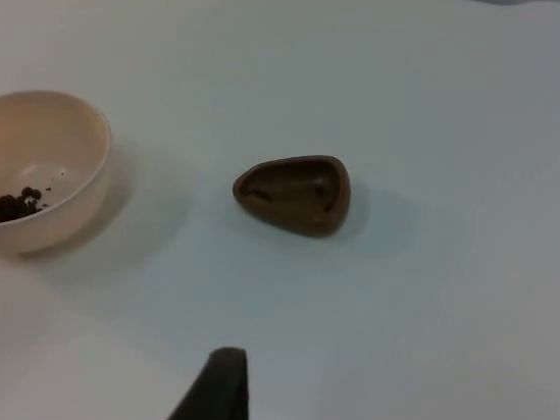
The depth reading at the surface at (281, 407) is 40 centimeters.
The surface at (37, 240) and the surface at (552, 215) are 40 centimeters apart.
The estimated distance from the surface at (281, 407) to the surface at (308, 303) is 8 centimeters.
